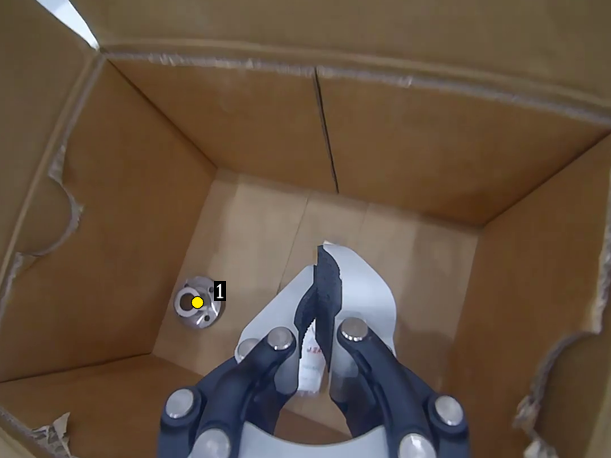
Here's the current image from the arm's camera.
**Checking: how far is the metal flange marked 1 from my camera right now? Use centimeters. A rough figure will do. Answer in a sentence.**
The camera's distance to the metal flange marked 1 comes out to 27 centimeters.

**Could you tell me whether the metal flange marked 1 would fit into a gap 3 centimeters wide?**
nope

